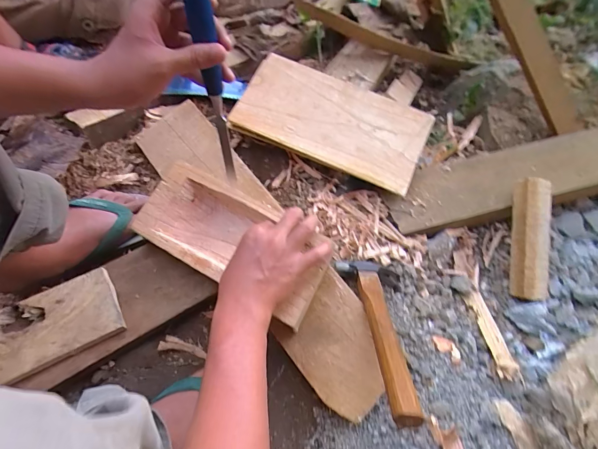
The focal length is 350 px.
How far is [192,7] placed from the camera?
336mm

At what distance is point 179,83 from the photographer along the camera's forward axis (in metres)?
0.663

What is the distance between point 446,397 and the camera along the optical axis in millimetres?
461

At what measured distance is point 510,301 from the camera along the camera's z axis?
56.5 cm

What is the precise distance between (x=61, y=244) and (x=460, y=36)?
1050mm

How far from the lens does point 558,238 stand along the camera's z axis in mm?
622

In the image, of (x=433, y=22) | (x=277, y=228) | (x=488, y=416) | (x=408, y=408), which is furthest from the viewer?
(x=433, y=22)

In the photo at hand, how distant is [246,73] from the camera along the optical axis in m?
0.747

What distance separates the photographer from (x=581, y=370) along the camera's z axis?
0.430m

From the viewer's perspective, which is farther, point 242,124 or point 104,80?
point 242,124

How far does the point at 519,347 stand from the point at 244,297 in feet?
1.402

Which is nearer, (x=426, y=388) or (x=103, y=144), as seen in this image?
(x=426, y=388)

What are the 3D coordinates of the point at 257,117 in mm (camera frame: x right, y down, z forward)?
(-74, -191, 628)

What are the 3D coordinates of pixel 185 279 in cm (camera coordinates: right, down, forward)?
(-16.7, 8.1, 51.7)

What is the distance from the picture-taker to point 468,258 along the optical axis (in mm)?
592

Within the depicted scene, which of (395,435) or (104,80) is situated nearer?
(104,80)

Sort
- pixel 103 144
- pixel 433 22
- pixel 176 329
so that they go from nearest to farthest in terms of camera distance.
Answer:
pixel 176 329, pixel 103 144, pixel 433 22

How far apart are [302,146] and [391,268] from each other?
252 mm

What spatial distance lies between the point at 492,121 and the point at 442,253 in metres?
0.338

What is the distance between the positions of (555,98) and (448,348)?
19.62 inches

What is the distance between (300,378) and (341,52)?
2.226 ft

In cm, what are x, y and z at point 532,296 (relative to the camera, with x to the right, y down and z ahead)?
(35.9, 11.1, 54.0)

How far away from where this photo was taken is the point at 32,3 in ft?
1.900
